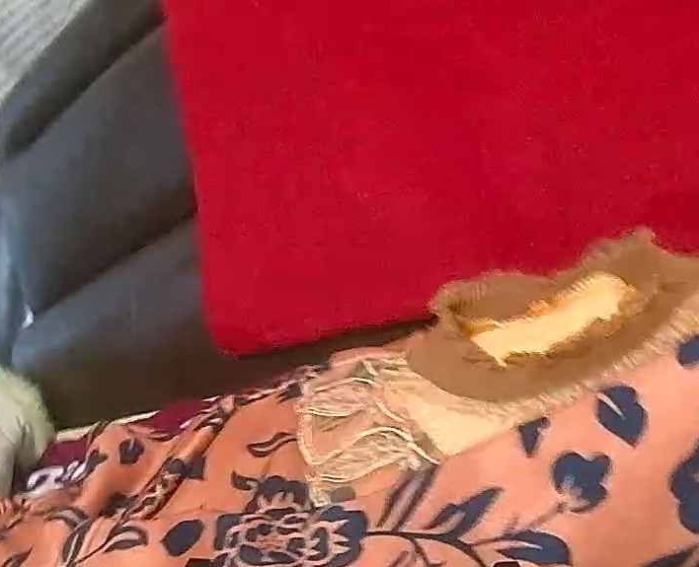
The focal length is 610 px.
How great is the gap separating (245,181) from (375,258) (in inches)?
4.70

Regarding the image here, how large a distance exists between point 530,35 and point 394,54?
0.090 meters

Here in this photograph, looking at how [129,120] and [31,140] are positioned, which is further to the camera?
[31,140]

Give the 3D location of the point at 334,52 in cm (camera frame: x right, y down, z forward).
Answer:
(-1.0, -15.9, 39.2)

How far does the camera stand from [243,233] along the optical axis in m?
0.417

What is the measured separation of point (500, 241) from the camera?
1.053 ft

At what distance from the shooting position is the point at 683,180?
262 millimetres

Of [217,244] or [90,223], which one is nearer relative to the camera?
[217,244]

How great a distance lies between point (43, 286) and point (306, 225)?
1.781 ft

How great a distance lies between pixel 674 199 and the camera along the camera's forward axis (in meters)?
0.265

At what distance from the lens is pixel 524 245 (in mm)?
311

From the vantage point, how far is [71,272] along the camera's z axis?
2.404 feet

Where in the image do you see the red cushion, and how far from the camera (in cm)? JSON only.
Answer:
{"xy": [583, 13], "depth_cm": 29.7}

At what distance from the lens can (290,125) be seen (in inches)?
15.92

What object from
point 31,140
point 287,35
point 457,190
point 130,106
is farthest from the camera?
point 31,140

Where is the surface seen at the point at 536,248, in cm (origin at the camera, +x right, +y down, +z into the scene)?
(9.7, -2.1, 30.7)

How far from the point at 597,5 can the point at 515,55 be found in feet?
0.188

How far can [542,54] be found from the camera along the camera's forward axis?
31.1 centimetres
